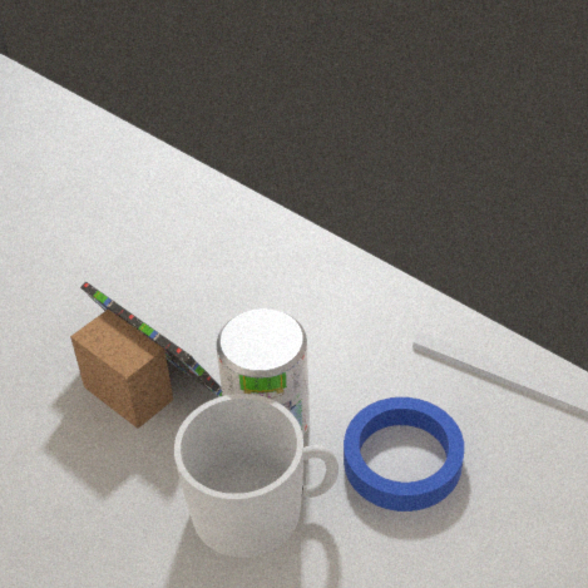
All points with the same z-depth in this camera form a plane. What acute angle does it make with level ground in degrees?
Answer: 44
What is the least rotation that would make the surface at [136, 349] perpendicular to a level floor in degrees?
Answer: 90
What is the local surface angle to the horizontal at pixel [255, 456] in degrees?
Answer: 86
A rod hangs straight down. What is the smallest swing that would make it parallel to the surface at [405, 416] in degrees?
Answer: 0
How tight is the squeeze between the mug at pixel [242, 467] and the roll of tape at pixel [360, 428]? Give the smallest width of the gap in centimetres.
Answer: 2
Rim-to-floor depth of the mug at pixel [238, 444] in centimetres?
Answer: 8
